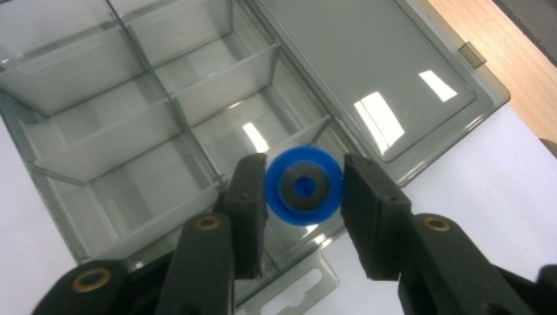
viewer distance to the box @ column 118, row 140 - 141 mm
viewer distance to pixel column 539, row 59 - 248 mm
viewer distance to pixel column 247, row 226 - 68 mm
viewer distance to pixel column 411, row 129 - 190 mm
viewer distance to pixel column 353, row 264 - 166 mm
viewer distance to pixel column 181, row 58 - 188 mm
